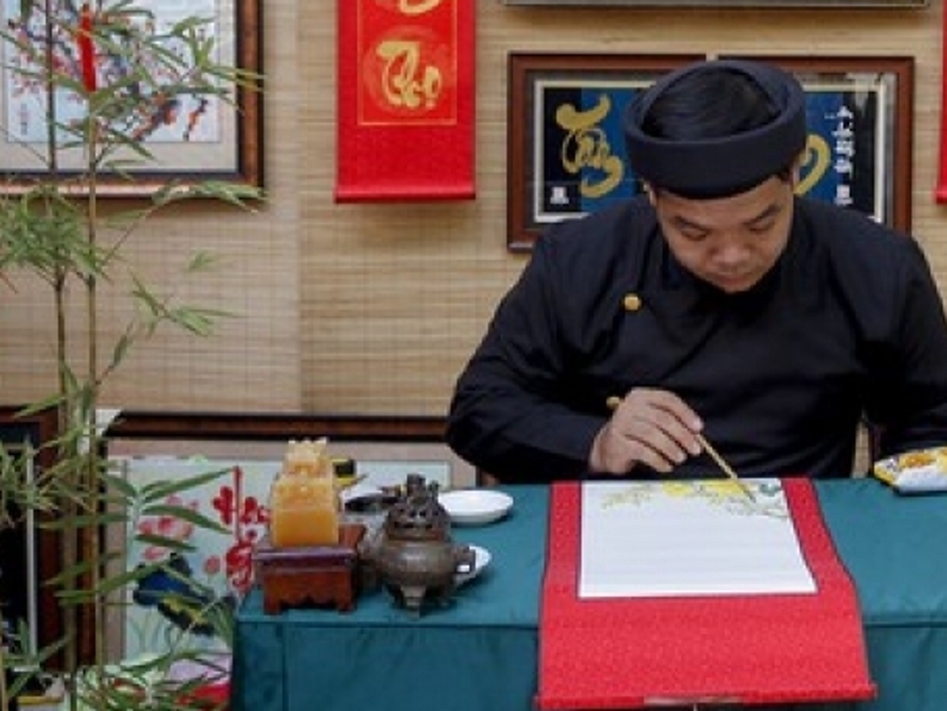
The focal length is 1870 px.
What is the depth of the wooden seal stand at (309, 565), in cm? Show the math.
Endpoints: (253, 566), (362, 566)
Real size ~ 13.5 cm
Size in pixels = 362 - 253 = 109 px
Distance = focal length * real size / size in pixels = 1870 * 13.5 / 109 = 231.6 cm
